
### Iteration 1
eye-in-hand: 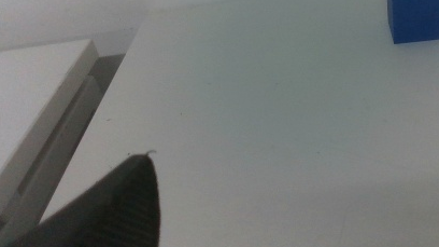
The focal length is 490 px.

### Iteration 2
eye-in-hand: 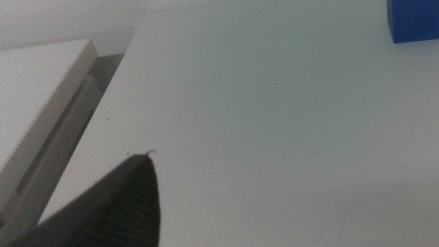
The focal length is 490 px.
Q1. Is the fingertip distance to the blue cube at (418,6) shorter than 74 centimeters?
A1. yes

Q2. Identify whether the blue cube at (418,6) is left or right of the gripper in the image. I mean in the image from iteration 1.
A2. right

